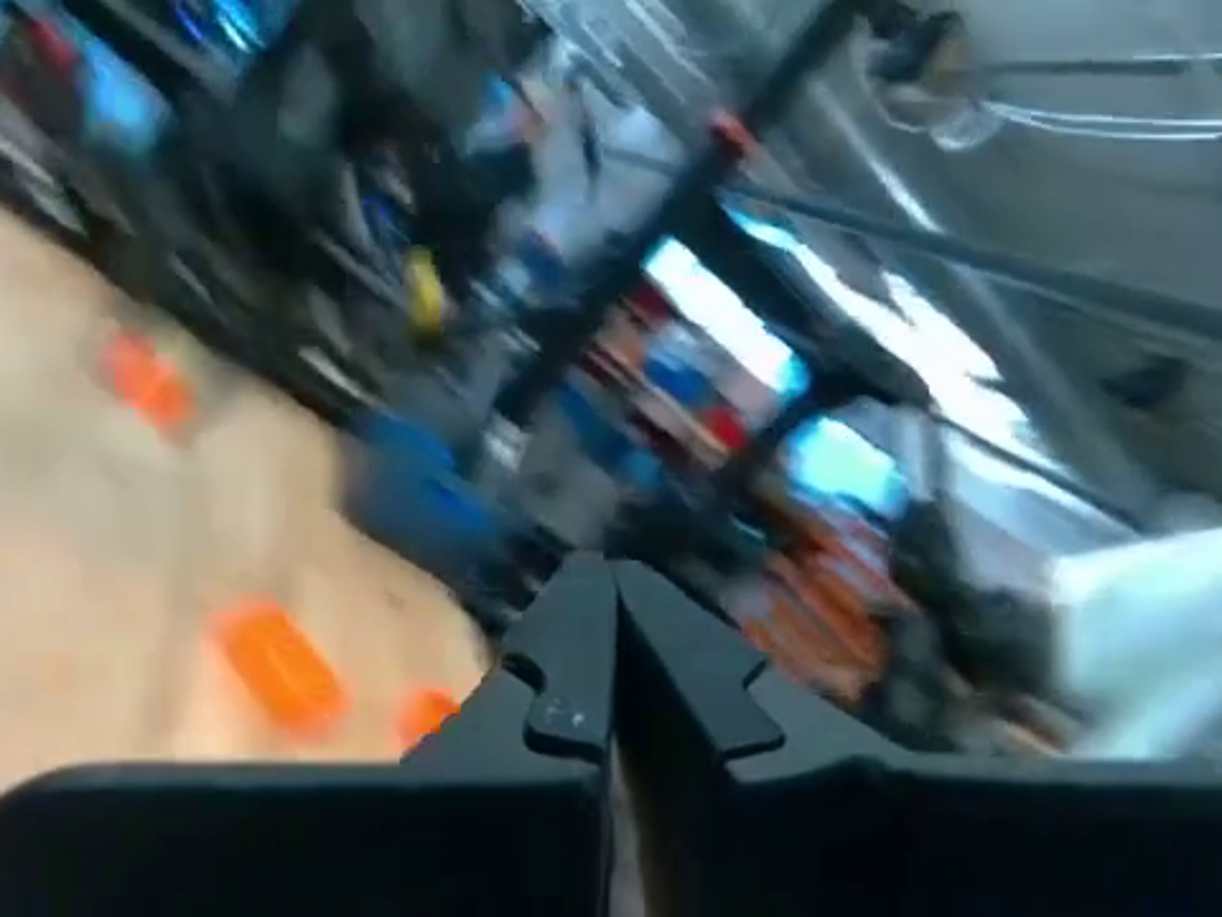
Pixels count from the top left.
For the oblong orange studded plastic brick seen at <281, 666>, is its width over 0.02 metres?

Yes.

